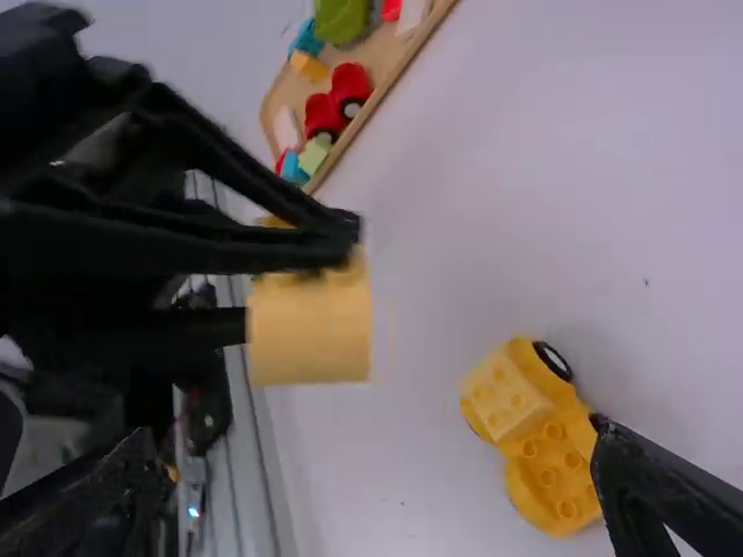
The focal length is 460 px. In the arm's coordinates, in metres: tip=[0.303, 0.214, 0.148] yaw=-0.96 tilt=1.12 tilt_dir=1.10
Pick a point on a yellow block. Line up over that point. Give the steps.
Yellow block: at (308, 322)
Where the gripper would land: (651, 482)
Gap right in the picture ≈ -0.019 m
Gap up in the picture ≈ 0.033 m
Picture right, in the arm's axes = (cos(yaw), sin(yaw)) = (cos(-0.96), sin(-0.96)) = (0.574, -0.819)
Picture up, in the arm's axes = (-sin(yaw), cos(yaw)) = (0.819, 0.574)
Move = gap right × picture right + gap up × picture up = -0.019 × (0.574, -0.819) + 0.033 × (0.819, 0.574) = (0.016, 0.035) m
Goal = tip + move = (0.303, 0.214) + (0.016, 0.035) = (0.319, 0.249) m
Distance to move = √(0.016² + 0.035²) = 0.038 m
Lined up before moving (within 0.02 m)? 0.038 ≥ 0.02, so no
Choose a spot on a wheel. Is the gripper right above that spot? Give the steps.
Wheel: at (548, 354)
Where the gripper would land: (651, 482)
Gap right in the picture ≈ -0.033 m
Gap up in the picture ≈ 0.067 m
Picture right, in the arm's axes = (cos(yaw), sin(yaw)) = (cos(-0.96), sin(-0.96)) = (0.574, -0.819)
Picture up, in the arm's axes = (-sin(yaw), cos(yaw)) = (0.819, 0.574)
Move = gap right × picture right + gap up × picture up = -0.033 × (0.574, -0.819) + 0.067 × (0.819, 0.574) = (0.036, 0.065) m
Goal = tip + move = (0.303, 0.214) + (0.036, 0.065) = (0.339, 0.279) m
Distance to move = √(0.036² + 0.065²) = 0.074 m
Lined up (within 0.02 m)? 0.074 ≥ 0.02, so no
